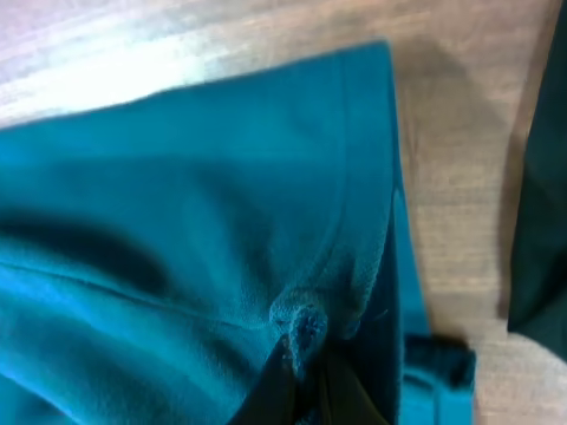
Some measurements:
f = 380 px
Question: The point at (418, 231): more than 10cm from the lens or not? True or false?
Answer: true

Question: The point at (534, 76): more than 20cm from the lens or not? True or false?
Answer: false

Question: The point at (97, 85): more than 10cm from the lens or not? True or false?
Answer: true

Question: The point at (313, 242): more than 45cm from the lens or not? True or false?
Answer: false

Question: The point at (466, 25): more than 20cm from the lens or not? True or false?
Answer: false

Question: The point at (214, 156): more than 40cm from the lens or not? True or false?
Answer: false

